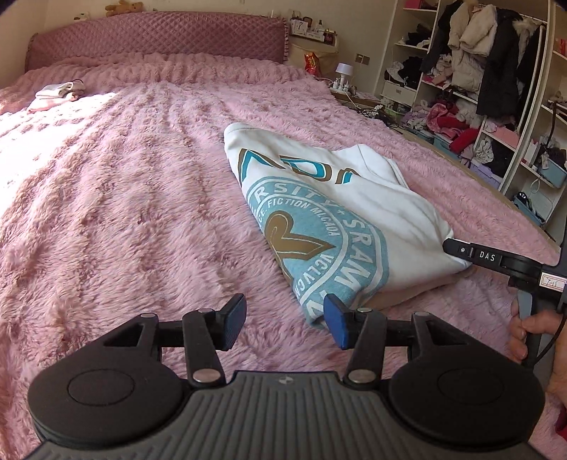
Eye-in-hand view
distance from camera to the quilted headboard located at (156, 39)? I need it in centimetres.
Roughly 129.0 centimetres.
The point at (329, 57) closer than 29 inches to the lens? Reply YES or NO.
NO.
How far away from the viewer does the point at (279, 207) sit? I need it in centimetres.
Roughly 24.0 centimetres.
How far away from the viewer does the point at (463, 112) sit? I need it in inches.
Roughly 62.6 inches.
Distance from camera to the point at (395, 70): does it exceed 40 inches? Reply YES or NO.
YES.
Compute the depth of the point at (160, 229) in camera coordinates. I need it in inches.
Roughly 9.3 inches.
